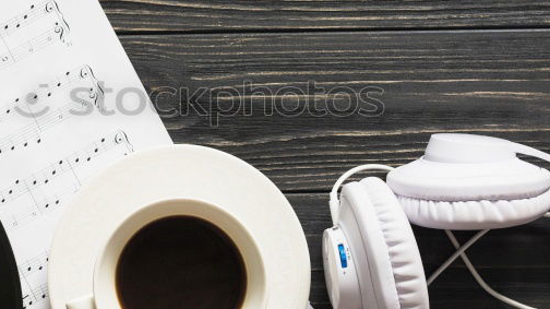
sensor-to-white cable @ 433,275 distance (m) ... 0.61
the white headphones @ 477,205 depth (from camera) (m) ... 0.54
